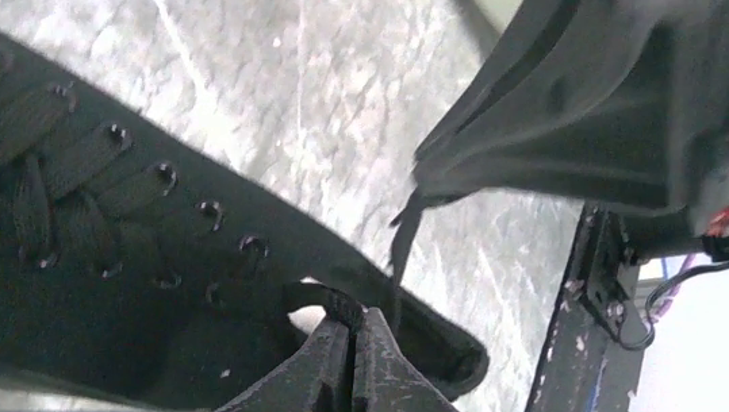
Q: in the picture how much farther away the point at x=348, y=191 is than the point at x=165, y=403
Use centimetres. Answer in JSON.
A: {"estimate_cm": 11.1}
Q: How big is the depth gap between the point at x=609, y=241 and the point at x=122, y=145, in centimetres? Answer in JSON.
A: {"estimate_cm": 28.6}
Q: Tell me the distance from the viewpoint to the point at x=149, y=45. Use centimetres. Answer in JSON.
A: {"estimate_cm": 22.9}
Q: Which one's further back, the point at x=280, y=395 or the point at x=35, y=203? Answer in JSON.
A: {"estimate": "point at x=35, y=203"}
